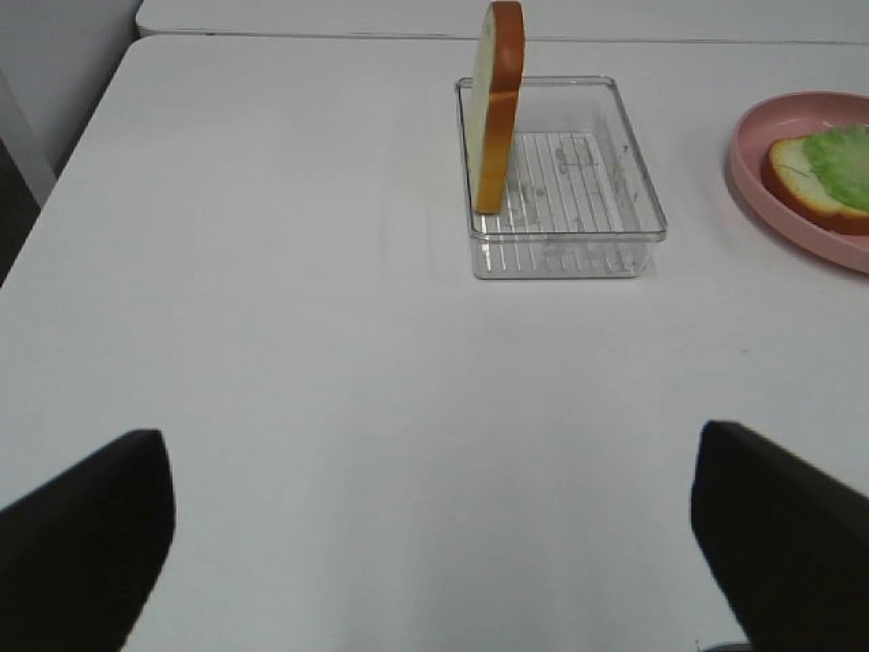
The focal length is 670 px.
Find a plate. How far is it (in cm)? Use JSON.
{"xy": [794, 114], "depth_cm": 59.1}
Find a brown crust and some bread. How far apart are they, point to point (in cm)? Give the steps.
Brown crust: at (839, 223), depth ≈ 50.2 cm
Bread: at (789, 177), depth ≈ 52.2 cm
Gap across the image ≈ 4.6 cm
Depth gap = 52.2 − 50.2 = 2.0 cm
Straight-line distance = √(gap across the image² + depth gap²) = √(4.6² + 2.0²) = 5.0 cm
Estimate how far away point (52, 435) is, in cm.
39.4
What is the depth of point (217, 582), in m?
0.342
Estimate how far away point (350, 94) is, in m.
0.629
